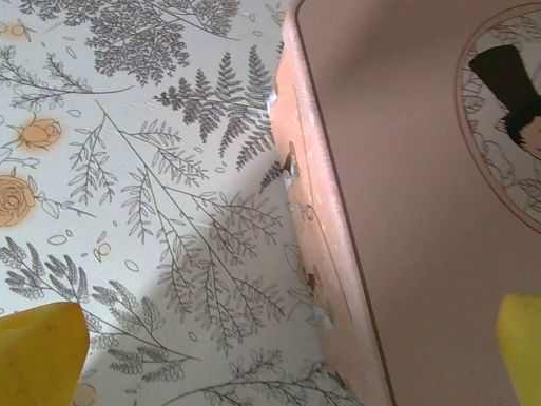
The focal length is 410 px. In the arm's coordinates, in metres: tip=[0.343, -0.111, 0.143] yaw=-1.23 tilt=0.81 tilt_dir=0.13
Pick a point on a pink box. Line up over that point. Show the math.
Pink box: pixel (444, 123)
Going straight down, the gripper lands at: (237, 316)
Error right in the image: about 0.075 m
Error up in the image: about 0.073 m
Image right, in the arm's axes = (cos(yaw), sin(yaw)) = (cos(-1.23), sin(-1.23)) = (0.334, -0.942)
Image up, in the arm's axes = (-sin(yaw), cos(yaw)) = (0.942, 0.334)
Move = error right * image right + error up * image up = 0.075 * (0.334, -0.942) + 0.073 * (0.942, 0.334) = (0.094, -0.046) m
New position = tip + move = (0.343, -0.111) + (0.094, -0.046) = (0.437, -0.157) m
Distance to move = sqrt(0.094^2 + (-0.046)^2) = 0.105 m
Lined up before the move (within 0.02 m)? 0.105 >= 0.02, so no
